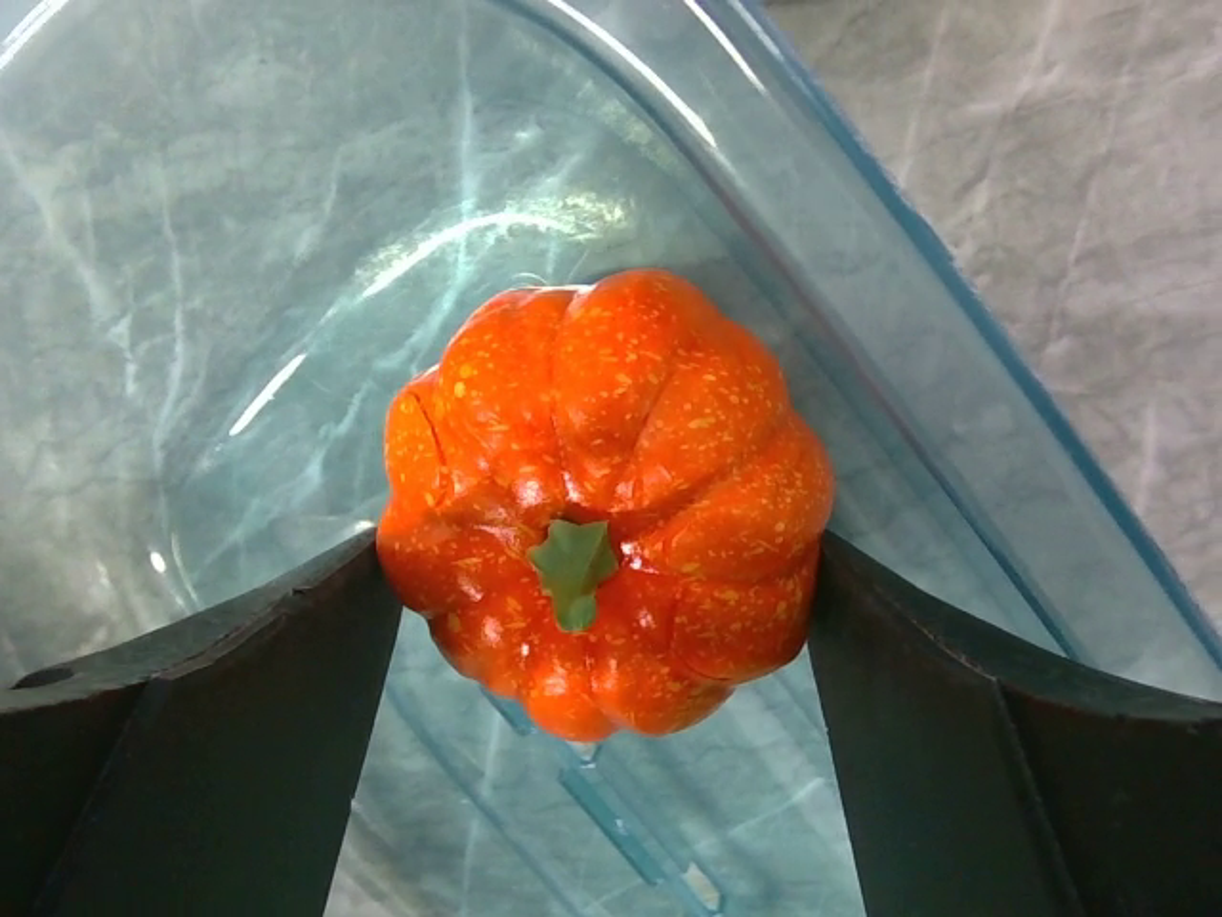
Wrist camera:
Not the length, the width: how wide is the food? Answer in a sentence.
The width of the food is 2.9 inches.

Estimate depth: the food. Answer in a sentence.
The food lies at roughly 4.5 inches from the camera.

